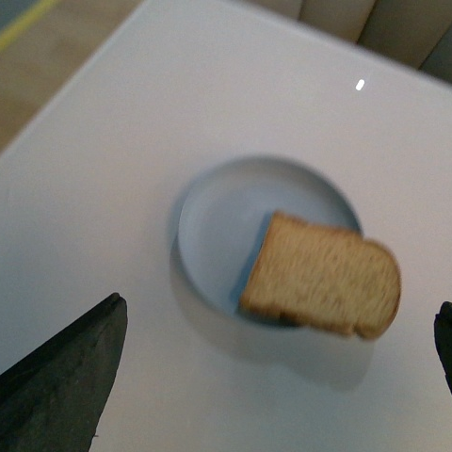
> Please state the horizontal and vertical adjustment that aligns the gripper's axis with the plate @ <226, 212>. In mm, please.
29 mm left, 120 mm down.
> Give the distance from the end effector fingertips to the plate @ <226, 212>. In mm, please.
318 mm.
